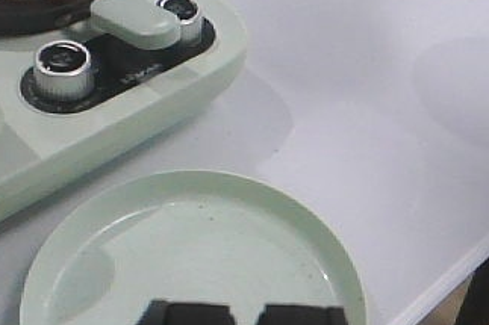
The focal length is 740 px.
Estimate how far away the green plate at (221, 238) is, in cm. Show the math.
Actual size ≈ 18.0 cm
Opposite edges: (21, 306), (339, 244)
Size in pixels = √((339 − 21)² + (306 − 244)²) = 324 px
Distance from the camera = focal length × actual size ÷ size in pixels = 740 × 18.0 ÷ 324 = 41.1 cm
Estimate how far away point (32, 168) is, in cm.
40.0
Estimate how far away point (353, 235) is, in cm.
46.6
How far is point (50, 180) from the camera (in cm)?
41.9
